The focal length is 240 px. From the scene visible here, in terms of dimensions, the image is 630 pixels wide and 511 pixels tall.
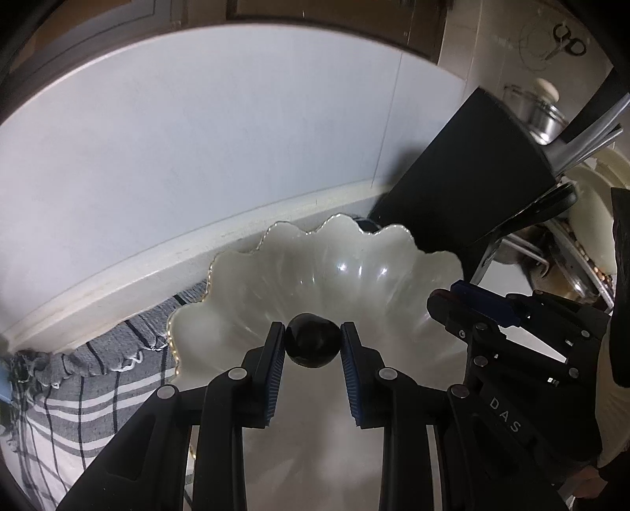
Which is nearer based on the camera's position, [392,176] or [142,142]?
[142,142]

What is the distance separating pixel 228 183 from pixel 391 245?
170 mm

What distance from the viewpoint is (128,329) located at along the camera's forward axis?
0.638 feet

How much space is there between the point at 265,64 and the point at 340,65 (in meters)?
0.07

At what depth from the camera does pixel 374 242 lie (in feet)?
0.78

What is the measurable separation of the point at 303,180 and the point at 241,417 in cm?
24.2

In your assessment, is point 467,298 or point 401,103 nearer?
point 467,298

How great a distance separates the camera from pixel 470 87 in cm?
25.9

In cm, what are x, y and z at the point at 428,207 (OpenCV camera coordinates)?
(12.5, -6.4, 23.2)

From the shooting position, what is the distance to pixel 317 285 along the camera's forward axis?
23.5 centimetres

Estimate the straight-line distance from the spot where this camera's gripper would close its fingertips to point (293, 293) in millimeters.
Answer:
97

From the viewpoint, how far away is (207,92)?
0.13m

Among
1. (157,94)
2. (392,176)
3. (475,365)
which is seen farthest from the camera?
(392,176)

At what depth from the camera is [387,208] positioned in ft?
0.95

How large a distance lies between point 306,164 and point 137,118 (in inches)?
6.86

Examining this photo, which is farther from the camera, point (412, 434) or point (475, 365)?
point (475, 365)

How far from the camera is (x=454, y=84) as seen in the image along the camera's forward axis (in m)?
0.25

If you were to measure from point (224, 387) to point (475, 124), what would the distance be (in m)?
0.25

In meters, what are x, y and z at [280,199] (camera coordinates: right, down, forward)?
(-0.035, -0.075, 0.258)

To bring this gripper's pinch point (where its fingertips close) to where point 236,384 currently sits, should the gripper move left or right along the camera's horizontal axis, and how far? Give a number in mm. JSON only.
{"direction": "left", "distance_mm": 24}

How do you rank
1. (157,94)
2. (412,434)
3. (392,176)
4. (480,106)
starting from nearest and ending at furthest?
(412,434) < (157,94) < (480,106) < (392,176)

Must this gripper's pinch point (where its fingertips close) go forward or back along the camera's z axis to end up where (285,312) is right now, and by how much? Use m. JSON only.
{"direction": "forward", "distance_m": 0.090}

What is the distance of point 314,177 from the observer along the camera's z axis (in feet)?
0.86

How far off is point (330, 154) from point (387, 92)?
106mm

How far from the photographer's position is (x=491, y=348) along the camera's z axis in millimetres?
86

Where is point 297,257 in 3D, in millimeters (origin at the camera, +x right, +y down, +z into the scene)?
(-13, -9, 226)

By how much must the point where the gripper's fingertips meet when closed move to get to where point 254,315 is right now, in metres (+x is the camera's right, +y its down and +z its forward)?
(-0.050, 0.007, 0.072)
